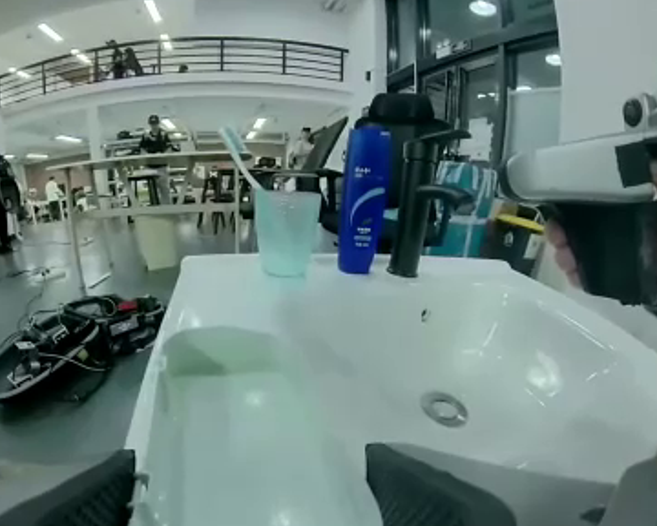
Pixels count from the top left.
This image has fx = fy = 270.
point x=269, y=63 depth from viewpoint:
493.7 centimetres
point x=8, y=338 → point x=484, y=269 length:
160.9 centimetres
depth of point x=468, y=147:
344.2 centimetres
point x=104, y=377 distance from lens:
60.0 centimetres
